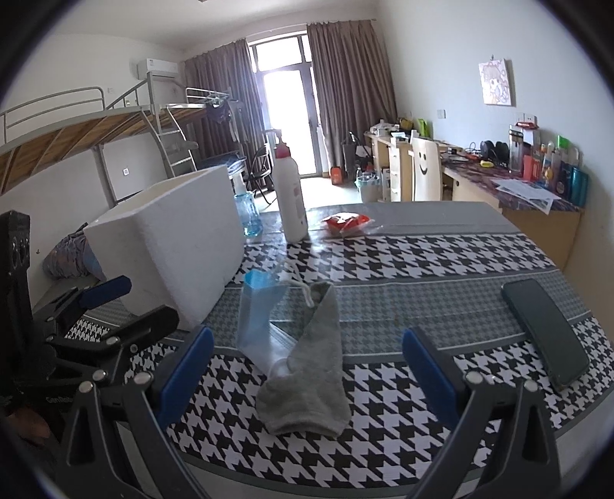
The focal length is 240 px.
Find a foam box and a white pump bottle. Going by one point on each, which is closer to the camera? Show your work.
Foam box: at (172, 245), depth ≈ 22.2 cm
White pump bottle: at (290, 192), depth ≈ 36.9 cm
Compare the depths: 22.2 < 36.9
Answer: foam box
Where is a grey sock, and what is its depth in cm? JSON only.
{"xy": [307, 368], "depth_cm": 18.2}
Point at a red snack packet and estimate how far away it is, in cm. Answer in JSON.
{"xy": [345, 224], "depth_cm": 40.0}
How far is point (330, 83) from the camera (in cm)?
283.2
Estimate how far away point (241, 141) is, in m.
3.29
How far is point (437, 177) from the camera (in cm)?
89.1
